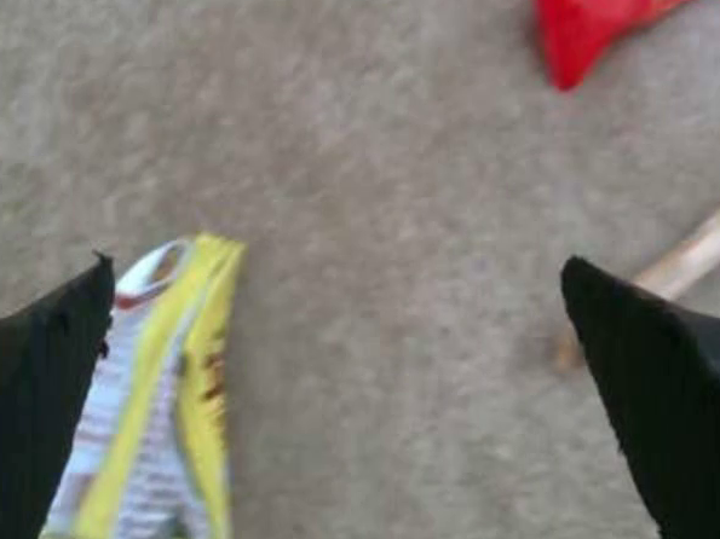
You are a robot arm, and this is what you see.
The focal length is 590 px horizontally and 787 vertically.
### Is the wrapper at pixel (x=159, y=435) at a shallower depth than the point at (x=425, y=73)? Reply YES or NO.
YES

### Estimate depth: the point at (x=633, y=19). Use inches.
Close to 12 in.

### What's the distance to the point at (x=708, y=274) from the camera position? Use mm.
It's roughly 265 mm from the lens.

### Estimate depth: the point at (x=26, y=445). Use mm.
Looks like 84 mm.

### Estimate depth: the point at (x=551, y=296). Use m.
Roughly 0.23 m.

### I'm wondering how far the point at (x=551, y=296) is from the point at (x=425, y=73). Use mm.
Just about 89 mm.

